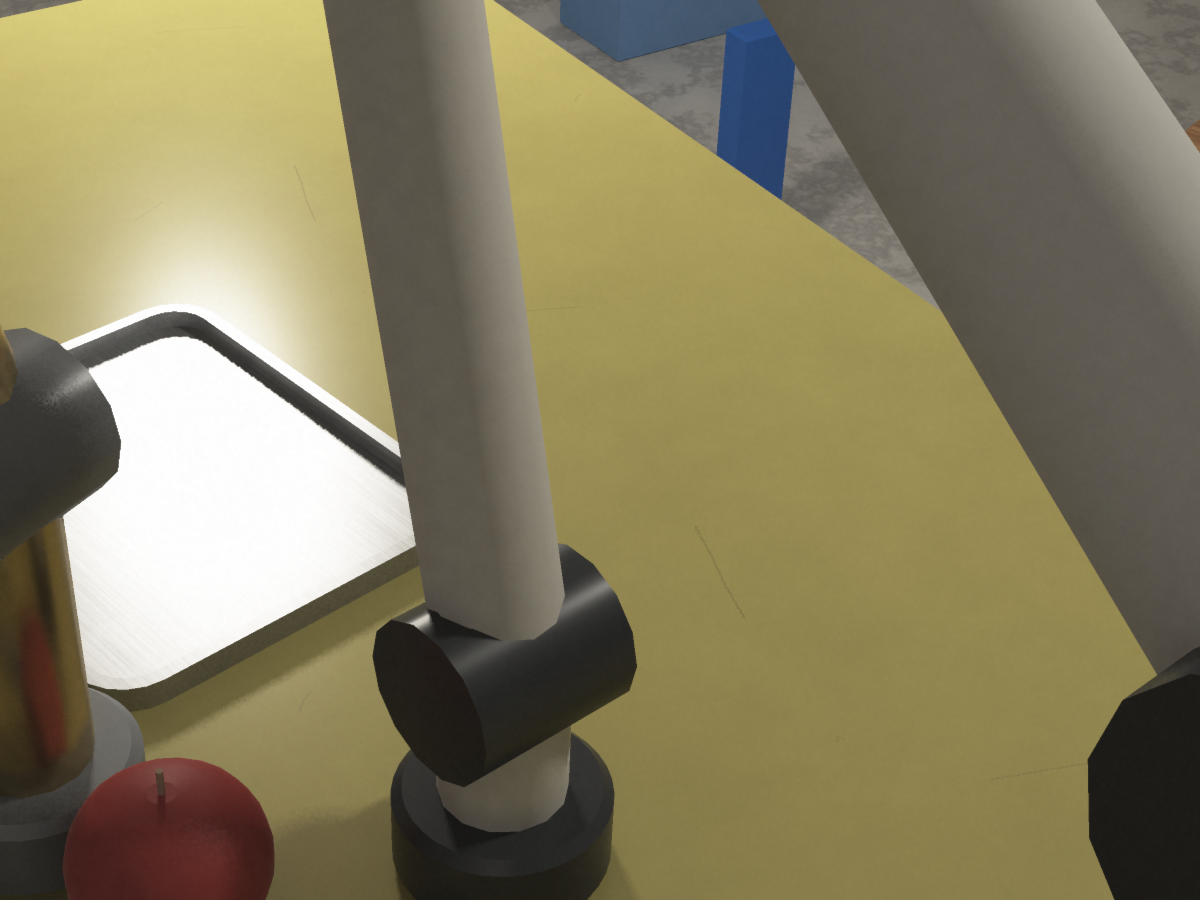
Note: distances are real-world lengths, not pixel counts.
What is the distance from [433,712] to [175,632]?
0.652 ft

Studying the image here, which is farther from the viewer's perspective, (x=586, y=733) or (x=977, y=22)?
(x=586, y=733)

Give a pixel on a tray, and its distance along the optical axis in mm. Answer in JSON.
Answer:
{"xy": [221, 506], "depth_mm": 914}

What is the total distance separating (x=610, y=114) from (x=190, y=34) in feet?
0.911

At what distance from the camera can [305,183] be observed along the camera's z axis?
1155mm

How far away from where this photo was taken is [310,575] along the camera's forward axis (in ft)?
2.881

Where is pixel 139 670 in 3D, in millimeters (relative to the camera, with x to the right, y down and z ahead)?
(-183, 88, 827)

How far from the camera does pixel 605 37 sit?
10.601 ft

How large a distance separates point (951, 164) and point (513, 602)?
1.227ft

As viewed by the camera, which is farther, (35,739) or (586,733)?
(586,733)

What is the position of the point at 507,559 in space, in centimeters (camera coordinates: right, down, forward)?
(-2.9, 3.5, 66.3)

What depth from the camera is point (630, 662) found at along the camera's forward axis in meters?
0.702

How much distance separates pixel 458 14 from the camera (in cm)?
59.0

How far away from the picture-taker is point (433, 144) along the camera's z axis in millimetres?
599

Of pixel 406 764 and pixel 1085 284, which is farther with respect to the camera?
pixel 406 764

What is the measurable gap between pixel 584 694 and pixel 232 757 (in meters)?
0.173

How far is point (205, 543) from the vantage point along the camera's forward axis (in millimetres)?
893

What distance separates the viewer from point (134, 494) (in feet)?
3.012
